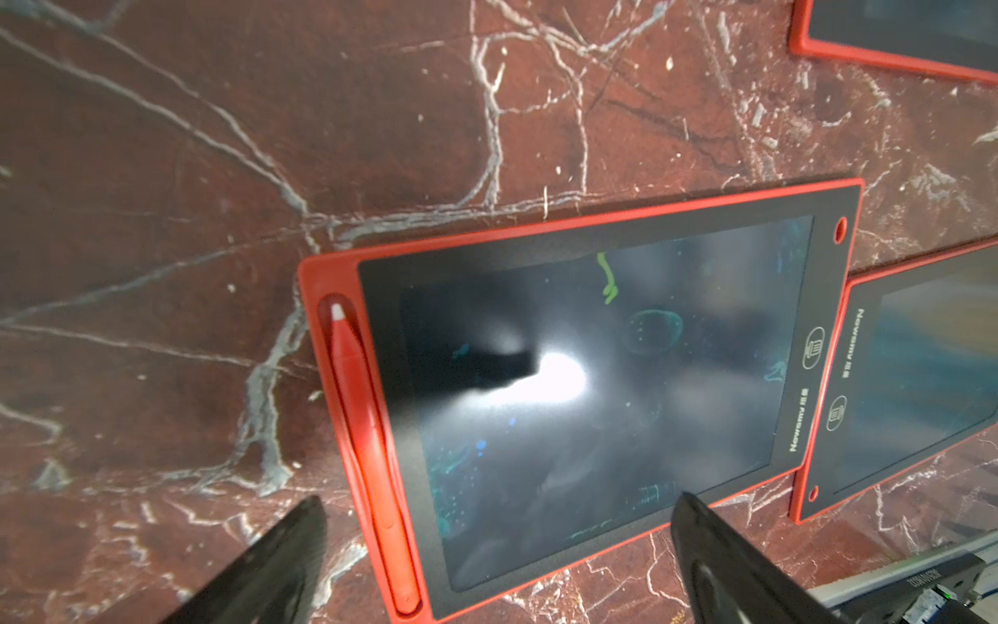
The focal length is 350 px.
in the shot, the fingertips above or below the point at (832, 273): Below
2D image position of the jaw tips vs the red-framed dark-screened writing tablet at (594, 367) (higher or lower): Lower
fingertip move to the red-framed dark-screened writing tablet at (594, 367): Right: 36 mm, up: 10 mm and forward: 47 mm
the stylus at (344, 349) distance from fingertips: 60 mm
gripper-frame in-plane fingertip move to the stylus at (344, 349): Left: 45 mm and up: 32 mm
